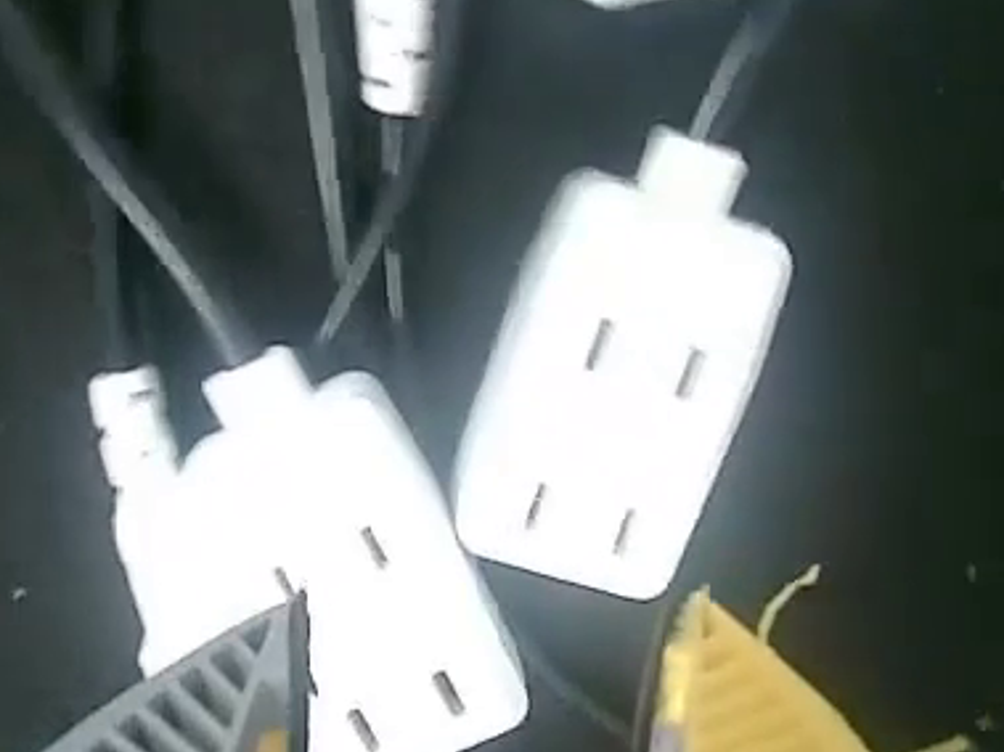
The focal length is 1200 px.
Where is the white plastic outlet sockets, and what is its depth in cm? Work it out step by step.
Position in the image: (621, 409)
Opposite edges: (549, 579), (701, 144)
Span in the image = √((701 − 549)² + (579 − 144)²) = 461 px
True span ≈ 5.5 cm
Depth = focal length × true span / span in the image = 1200 × 5.5 / 461 = 14.3 cm
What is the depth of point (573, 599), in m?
0.178
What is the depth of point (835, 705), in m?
0.187
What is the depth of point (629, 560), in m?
0.150
